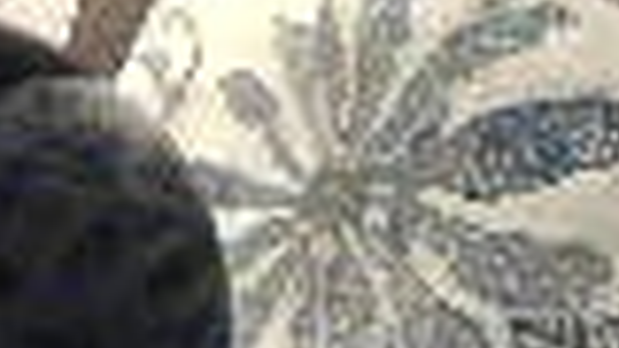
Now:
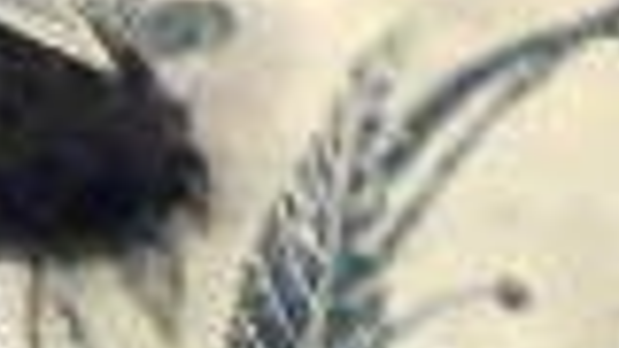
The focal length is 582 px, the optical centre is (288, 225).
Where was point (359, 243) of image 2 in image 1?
out of view
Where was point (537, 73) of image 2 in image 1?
out of view
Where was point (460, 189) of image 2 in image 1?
out of view
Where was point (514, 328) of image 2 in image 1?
out of view
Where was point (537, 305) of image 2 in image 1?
out of view
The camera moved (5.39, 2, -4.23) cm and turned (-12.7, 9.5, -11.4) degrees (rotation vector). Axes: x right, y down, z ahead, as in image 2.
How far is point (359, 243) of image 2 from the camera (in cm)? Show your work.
Match in image 1: out of view, so can't triangulate
Depth by eye ~ 10.1 cm
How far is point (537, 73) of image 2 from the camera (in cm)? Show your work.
Match in image 1: out of view, so can't triangulate
Depth by eye ~ 9.2 cm
